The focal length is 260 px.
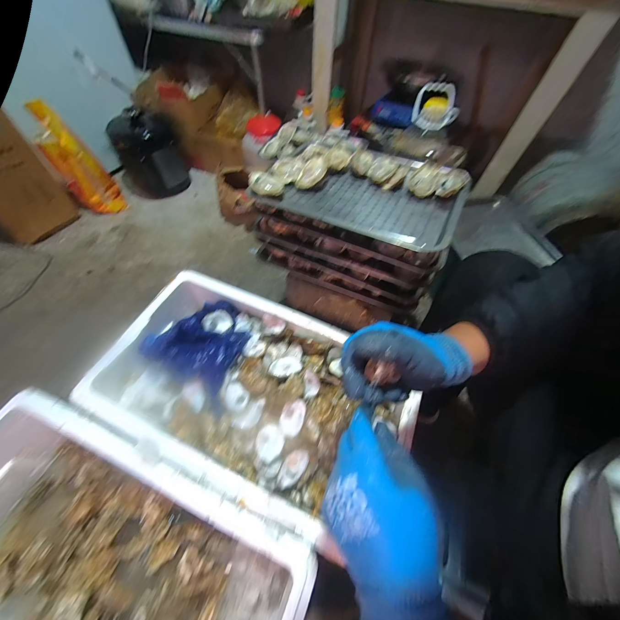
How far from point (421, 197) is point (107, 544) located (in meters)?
0.97

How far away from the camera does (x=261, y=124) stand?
1135 mm

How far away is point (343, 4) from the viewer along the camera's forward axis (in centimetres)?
109.6

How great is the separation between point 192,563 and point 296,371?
0.42 metres

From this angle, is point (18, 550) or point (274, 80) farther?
point (274, 80)

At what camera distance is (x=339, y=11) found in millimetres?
1098

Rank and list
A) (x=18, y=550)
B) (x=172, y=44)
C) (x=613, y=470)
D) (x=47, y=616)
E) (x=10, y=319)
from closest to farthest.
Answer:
1. (x=613, y=470)
2. (x=47, y=616)
3. (x=18, y=550)
4. (x=10, y=319)
5. (x=172, y=44)

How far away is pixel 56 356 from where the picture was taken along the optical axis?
33.46 inches

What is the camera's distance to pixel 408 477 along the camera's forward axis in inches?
8.91

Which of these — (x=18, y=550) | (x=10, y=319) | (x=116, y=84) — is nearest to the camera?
(x=18, y=550)

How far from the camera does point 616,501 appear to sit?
0.23 meters

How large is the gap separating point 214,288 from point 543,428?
0.72 m

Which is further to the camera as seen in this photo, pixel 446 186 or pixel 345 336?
pixel 345 336

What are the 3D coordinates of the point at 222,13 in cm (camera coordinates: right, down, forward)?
(-36.3, -123.5, 108.3)

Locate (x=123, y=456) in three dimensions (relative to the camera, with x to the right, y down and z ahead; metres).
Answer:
(-0.348, 0.273, 0.487)

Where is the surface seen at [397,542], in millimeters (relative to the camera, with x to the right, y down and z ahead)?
(67, 177, 198)

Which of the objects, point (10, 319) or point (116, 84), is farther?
point (116, 84)

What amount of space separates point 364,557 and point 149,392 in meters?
0.56

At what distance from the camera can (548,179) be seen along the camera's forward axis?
40.21 inches

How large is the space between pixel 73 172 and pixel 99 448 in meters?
1.18

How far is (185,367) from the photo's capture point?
60.4cm

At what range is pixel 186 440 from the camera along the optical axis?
1.760 ft

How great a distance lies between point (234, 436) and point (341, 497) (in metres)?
0.39
